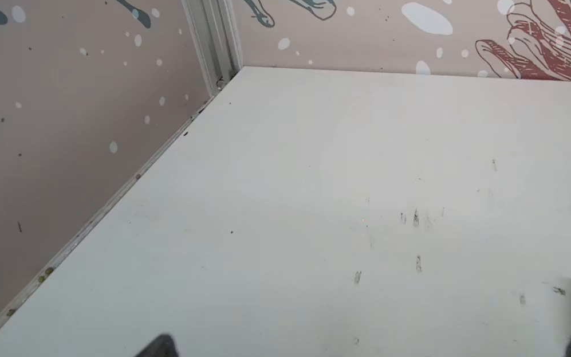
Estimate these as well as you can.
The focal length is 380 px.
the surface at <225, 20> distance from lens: 50.6 centimeters
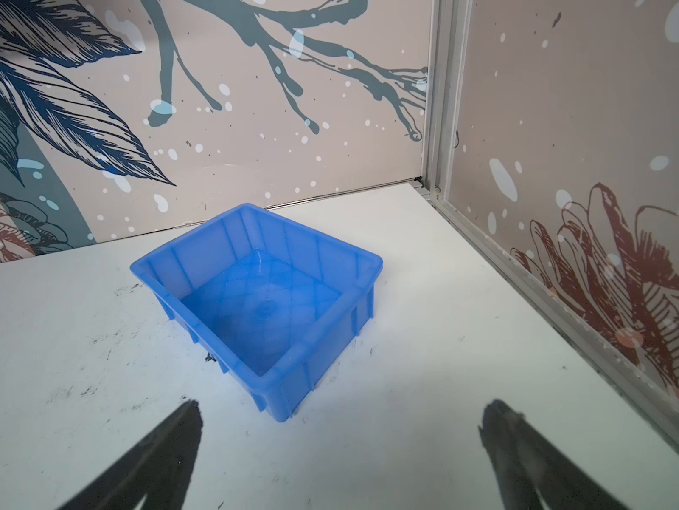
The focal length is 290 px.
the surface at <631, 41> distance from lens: 20.5 centimeters
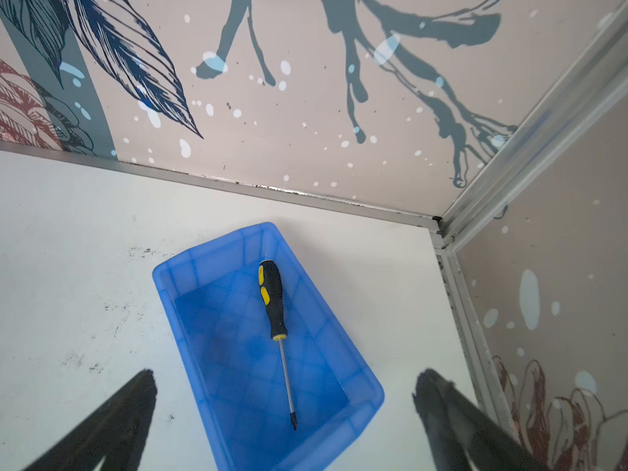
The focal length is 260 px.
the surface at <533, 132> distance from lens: 34.5 centimeters
